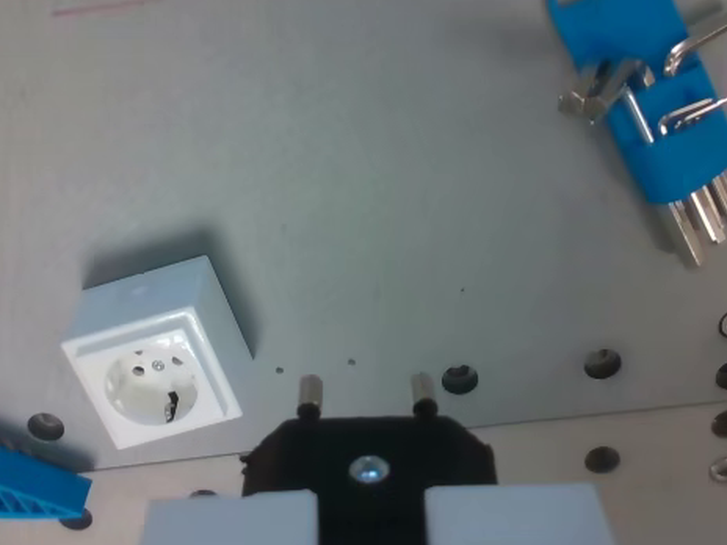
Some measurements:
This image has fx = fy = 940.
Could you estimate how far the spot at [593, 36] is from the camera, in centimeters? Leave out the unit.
38.6
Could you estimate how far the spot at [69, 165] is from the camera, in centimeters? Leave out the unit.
41.3
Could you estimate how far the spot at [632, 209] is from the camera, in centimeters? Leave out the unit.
43.0
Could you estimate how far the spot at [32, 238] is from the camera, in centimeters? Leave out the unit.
43.0
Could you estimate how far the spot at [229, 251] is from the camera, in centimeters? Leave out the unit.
43.5
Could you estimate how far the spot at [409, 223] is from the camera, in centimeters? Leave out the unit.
43.1
